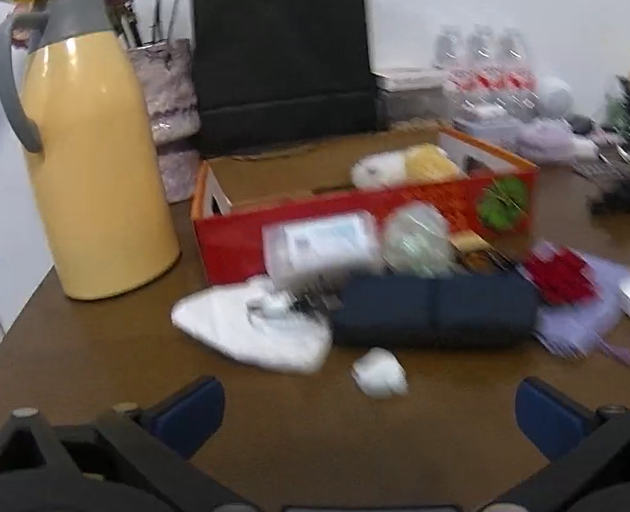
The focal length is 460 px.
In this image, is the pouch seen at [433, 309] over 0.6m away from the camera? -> no
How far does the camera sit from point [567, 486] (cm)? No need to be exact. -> 6cm
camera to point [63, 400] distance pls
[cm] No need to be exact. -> 29cm
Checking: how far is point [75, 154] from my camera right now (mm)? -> 362mm
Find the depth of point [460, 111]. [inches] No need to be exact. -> 27in
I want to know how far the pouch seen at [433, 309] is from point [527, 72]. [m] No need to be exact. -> 0.62m
